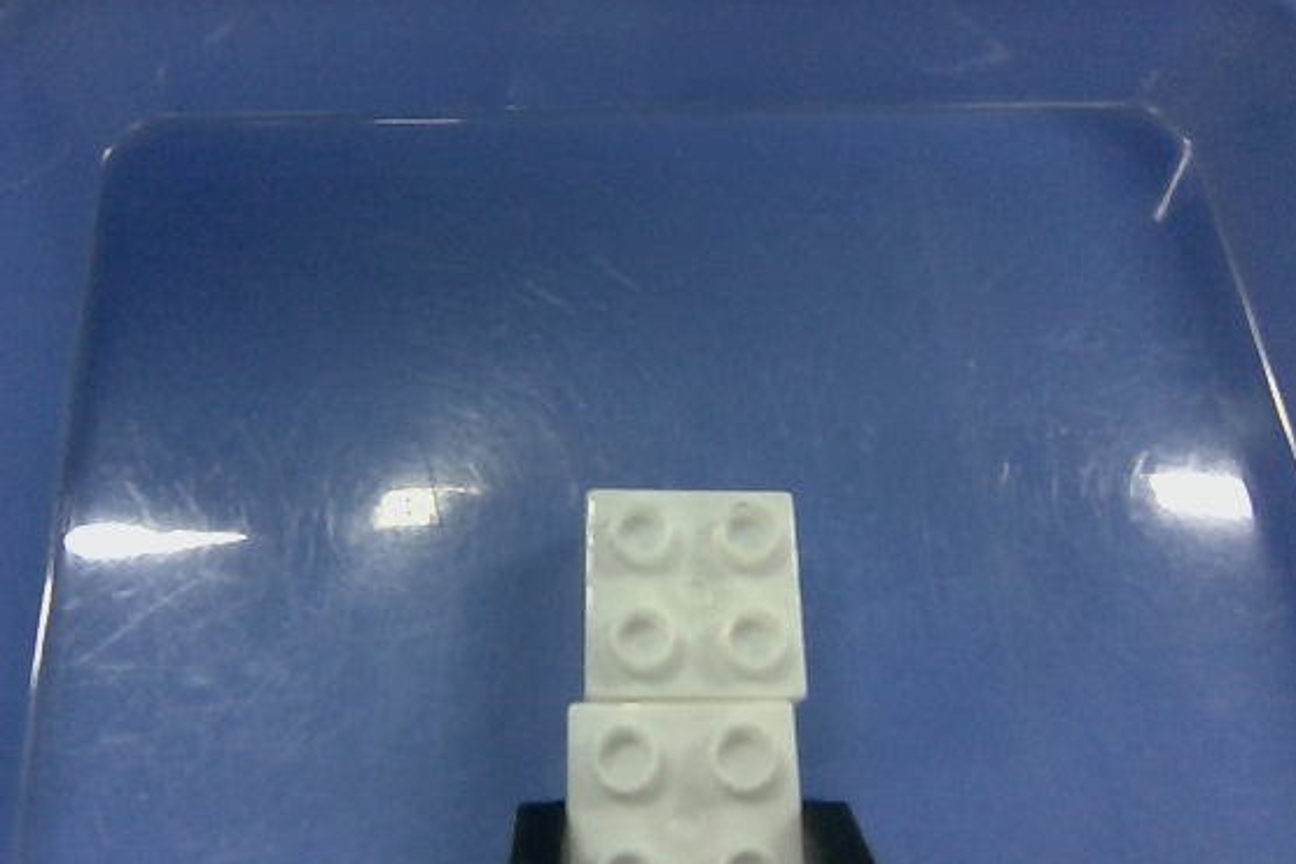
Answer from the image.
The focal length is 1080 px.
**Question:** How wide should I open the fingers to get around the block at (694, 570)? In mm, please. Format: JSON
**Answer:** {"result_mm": 31}

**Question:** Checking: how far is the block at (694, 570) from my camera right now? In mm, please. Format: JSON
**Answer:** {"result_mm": 159}

